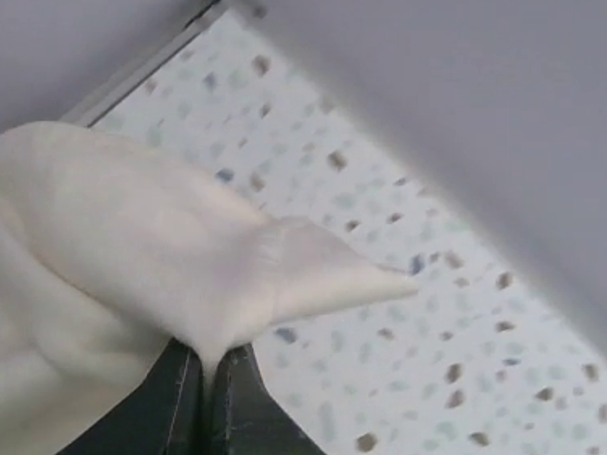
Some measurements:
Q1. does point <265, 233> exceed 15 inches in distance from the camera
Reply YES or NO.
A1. NO

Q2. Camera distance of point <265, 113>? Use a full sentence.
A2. The depth of point <265, 113> is 23.1 inches.

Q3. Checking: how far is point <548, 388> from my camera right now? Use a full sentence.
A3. The camera depth at point <548, 388> is 24.3 inches.

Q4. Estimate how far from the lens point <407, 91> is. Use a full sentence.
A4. The photo places point <407, 91> at a depth of 23.7 inches.

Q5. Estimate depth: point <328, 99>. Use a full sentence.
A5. The estimated depth of point <328, 99> from the camera is 24.6 inches.

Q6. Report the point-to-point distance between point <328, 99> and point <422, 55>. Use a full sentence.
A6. The Euclidean distance from point <328, 99> to point <422, 55> measures 4.0 inches.

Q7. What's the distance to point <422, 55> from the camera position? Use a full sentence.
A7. The depth of point <422, 55> is 22.4 inches.

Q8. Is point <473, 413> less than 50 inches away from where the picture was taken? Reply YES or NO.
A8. YES

